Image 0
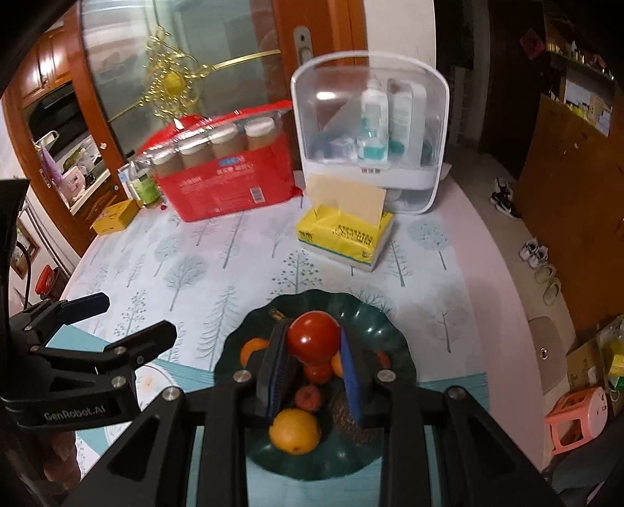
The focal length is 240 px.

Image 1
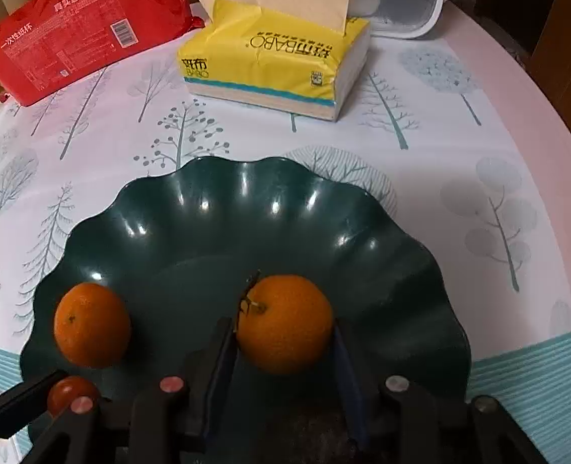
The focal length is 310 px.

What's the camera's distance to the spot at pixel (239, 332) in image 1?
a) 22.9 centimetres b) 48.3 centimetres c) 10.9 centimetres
c)
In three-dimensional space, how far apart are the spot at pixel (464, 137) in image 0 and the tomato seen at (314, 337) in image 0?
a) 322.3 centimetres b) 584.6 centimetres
a)
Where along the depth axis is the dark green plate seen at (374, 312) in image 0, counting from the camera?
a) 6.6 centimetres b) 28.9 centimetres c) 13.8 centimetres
b)
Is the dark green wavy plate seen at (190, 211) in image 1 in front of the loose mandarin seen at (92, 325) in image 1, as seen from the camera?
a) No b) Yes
a)
